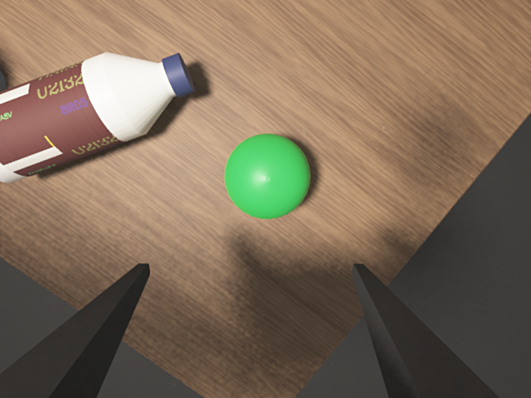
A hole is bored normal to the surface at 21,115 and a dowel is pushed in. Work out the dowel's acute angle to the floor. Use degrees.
85 degrees
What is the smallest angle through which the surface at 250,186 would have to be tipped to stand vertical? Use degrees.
66 degrees
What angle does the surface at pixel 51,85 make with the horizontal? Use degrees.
30 degrees
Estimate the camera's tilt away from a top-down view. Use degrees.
7 degrees
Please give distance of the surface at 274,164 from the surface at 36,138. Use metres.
0.166m
